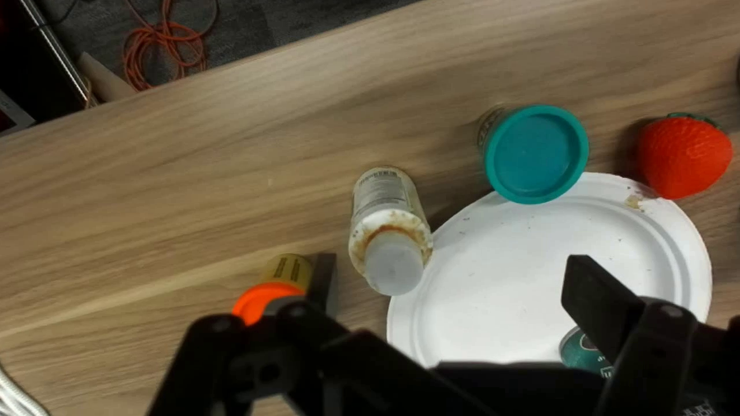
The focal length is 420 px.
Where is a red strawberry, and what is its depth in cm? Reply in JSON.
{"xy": [685, 156], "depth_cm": 22.5}
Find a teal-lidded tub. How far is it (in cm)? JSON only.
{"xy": [536, 153], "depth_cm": 21.2}
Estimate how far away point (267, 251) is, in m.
0.29
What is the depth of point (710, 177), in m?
0.23
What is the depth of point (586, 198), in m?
0.26
